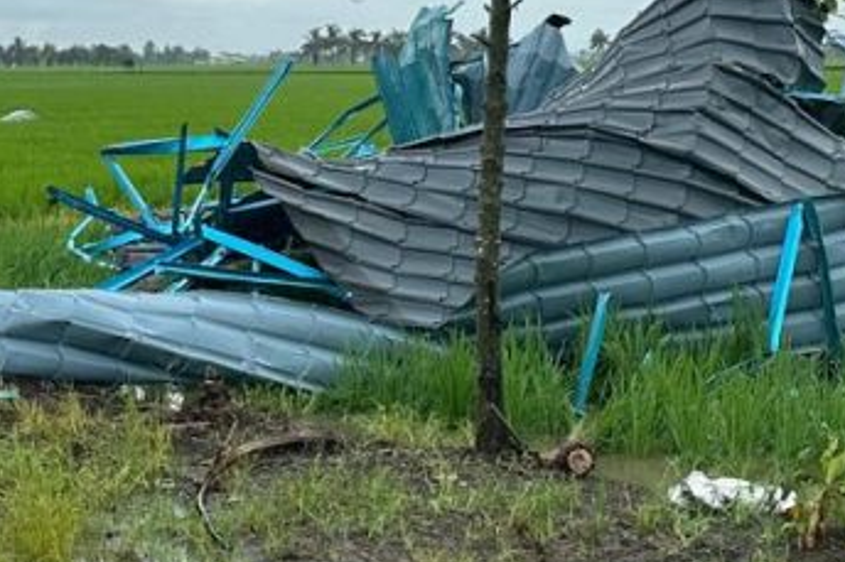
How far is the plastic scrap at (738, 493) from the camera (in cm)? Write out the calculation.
Opposite edges: (670, 487), (794, 504)
Physical size ≈ 36.3 cm
Size in pixels = √((794 − 670)² + (504 − 487)²) = 125 px
Focal length ≈ 1620 px
Depth = focal length × physical size / size in pixels = 1620 × 36.3 / 125 = 470.4 cm
